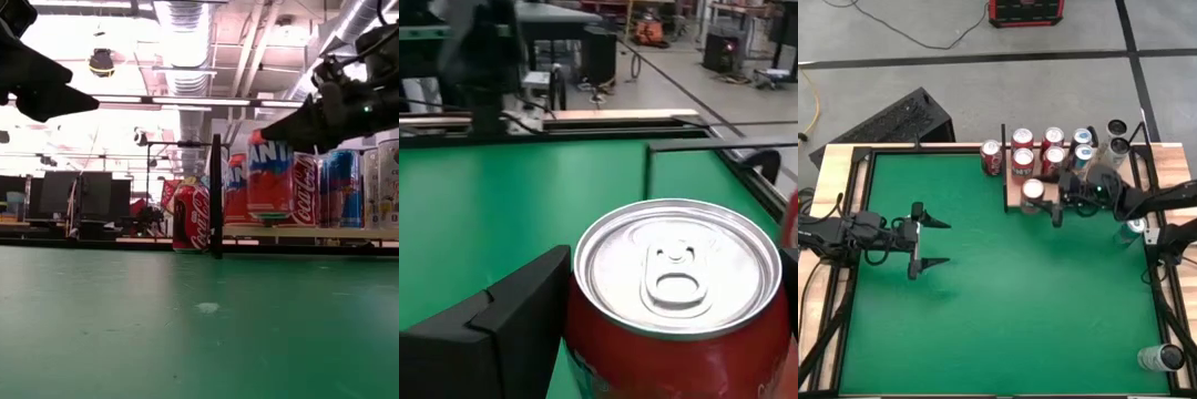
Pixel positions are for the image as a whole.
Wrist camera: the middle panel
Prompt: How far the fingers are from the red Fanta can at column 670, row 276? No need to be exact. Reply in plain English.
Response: Straight-line range from the fingertips to the red Fanta can at column 670, row 276: 0.02 m.

